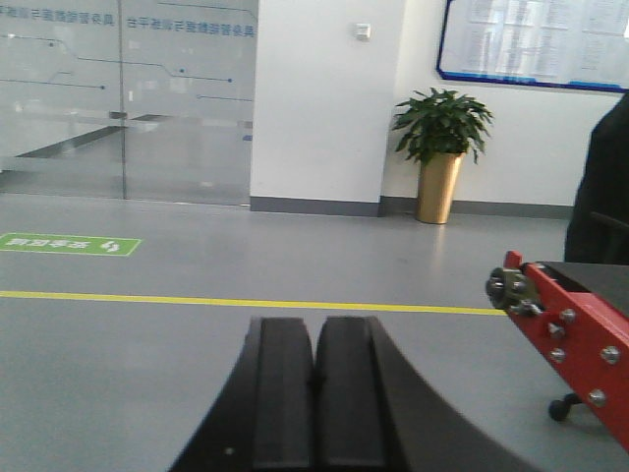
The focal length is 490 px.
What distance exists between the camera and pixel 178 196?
11.244ft

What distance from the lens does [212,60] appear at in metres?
3.19

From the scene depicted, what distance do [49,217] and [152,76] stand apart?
1.12 meters

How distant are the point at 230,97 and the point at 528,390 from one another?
8.197 feet

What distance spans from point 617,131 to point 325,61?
2.03m

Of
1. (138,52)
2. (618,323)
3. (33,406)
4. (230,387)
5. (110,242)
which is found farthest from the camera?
(138,52)

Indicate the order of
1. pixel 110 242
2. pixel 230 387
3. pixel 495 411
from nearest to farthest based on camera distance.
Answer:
pixel 230 387
pixel 495 411
pixel 110 242

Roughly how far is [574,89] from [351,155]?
5.720ft

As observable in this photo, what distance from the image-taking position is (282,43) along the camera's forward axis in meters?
3.16

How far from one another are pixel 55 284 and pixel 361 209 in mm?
2043

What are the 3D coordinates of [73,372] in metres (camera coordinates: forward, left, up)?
(1.563, 0.782, -0.492)

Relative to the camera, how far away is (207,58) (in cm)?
319.2

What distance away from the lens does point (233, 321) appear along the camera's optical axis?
1.95 meters

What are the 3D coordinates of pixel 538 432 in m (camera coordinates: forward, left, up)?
(1.465, -0.671, -0.642)

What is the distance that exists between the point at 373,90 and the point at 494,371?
6.882ft

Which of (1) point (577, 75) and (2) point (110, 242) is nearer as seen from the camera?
(2) point (110, 242)

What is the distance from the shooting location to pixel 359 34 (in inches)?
124.66

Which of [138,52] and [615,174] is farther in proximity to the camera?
[138,52]

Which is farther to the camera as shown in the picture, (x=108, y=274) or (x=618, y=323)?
(x=108, y=274)

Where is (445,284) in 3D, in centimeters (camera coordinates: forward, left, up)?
(246.1, -66.3, -33.1)

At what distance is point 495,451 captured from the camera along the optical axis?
0.08m

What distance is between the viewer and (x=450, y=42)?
11.309 feet

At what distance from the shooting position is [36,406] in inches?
55.17
